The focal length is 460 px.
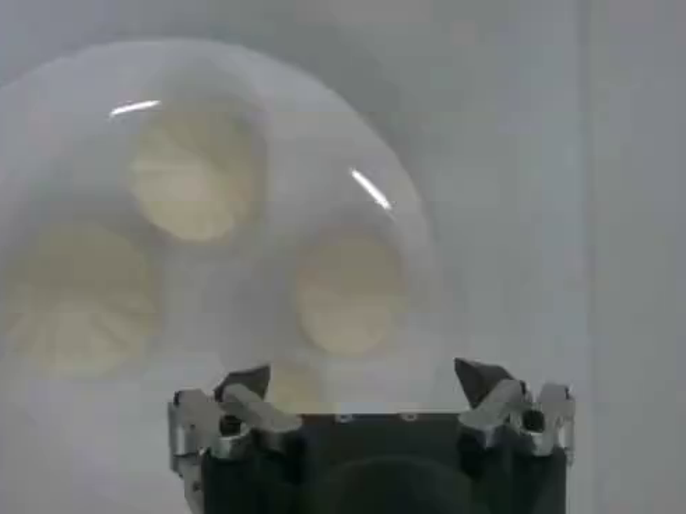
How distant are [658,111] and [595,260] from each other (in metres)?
0.137

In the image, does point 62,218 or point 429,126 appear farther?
point 429,126

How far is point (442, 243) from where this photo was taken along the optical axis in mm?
362

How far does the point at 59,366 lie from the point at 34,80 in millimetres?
152

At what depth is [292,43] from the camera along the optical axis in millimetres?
323

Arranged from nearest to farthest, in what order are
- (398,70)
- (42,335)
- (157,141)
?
(42,335)
(157,141)
(398,70)

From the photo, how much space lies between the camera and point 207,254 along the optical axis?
0.285 m

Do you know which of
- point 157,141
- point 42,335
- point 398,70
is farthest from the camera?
point 398,70

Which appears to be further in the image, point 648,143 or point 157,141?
point 648,143

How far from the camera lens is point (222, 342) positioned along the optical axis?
0.287 metres

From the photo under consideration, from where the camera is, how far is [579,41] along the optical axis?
1.440ft

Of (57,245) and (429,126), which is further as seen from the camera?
(429,126)

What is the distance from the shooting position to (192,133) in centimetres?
28.0

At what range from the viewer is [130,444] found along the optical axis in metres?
0.262

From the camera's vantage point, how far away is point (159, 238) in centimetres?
27.3

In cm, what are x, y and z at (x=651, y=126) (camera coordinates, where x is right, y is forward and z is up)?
(26.3, 38.5, 11.1)

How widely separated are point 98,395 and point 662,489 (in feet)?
1.430

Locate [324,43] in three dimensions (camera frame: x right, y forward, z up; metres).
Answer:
(-0.013, 0.333, 0.155)

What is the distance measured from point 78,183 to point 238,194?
90mm

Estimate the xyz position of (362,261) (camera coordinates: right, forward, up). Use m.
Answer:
(0.014, 0.324, -0.004)

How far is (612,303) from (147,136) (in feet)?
1.344

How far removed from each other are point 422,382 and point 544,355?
13.4 cm

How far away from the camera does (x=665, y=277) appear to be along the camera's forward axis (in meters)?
0.372
